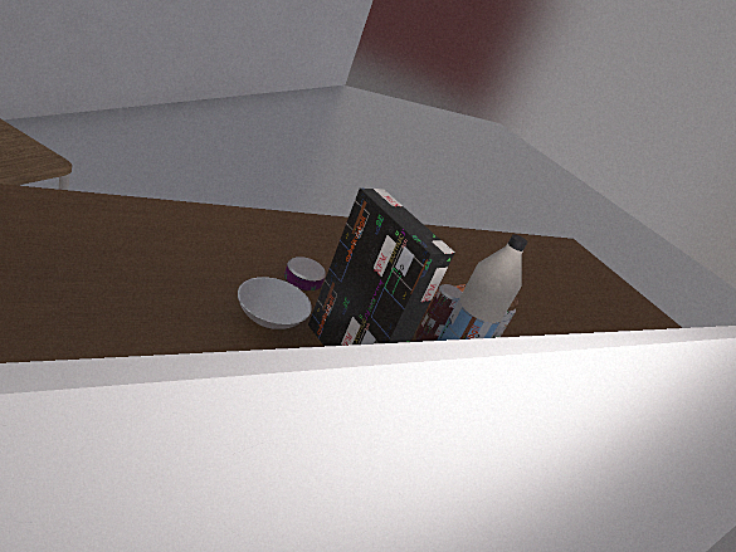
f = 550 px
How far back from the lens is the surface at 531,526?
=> The surface at 531,526 sits about 73.1 cm away.
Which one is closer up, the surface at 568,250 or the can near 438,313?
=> The can near 438,313 sits closer.
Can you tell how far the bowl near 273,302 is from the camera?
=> Maybe 108.9 cm.
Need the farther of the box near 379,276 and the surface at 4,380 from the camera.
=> The box near 379,276.
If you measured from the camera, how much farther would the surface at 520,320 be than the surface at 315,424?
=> About 102.0 cm.
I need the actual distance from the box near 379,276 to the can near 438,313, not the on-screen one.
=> About 25.0 cm apart.
